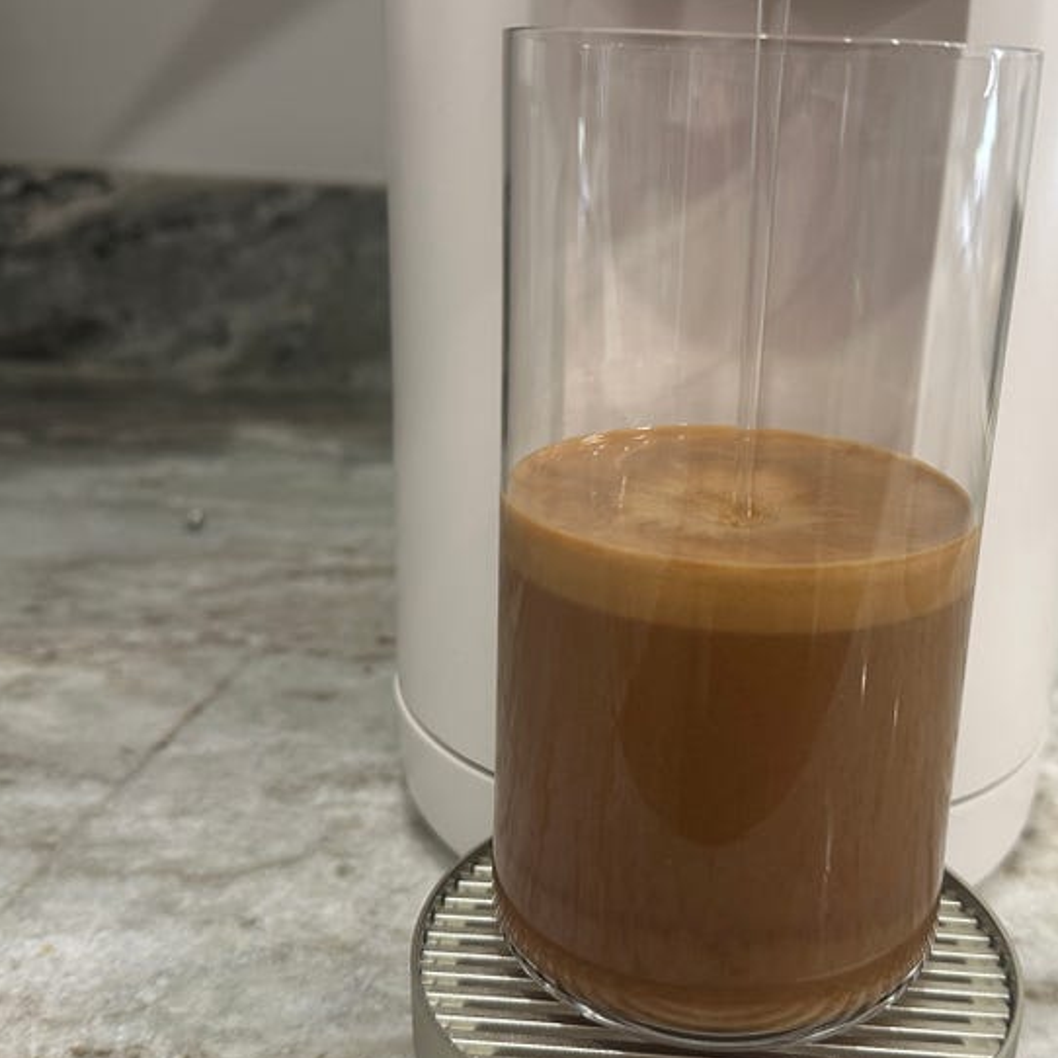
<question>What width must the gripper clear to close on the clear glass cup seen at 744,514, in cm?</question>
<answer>6.5 centimeters</answer>
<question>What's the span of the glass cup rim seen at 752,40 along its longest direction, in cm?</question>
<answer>7.1 centimeters</answer>
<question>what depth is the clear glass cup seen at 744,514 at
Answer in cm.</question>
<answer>26.9 centimeters</answer>
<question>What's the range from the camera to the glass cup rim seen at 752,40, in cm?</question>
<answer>26.5 centimeters</answer>
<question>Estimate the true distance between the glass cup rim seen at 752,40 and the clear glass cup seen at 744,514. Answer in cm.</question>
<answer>6.3 centimeters</answer>
